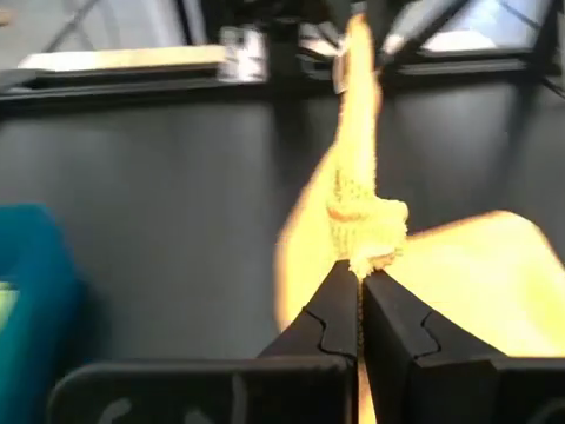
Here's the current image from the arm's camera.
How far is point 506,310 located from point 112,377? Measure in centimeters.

My estimate is 25.3 centimeters.

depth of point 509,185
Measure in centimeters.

It's roughly 35.3 centimeters from the lens.

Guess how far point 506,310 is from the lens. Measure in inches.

I'd say 9.0 inches.

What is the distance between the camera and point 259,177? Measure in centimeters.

It's roughly 38.4 centimeters from the lens.

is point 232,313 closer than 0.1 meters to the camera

no

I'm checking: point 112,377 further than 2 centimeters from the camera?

yes

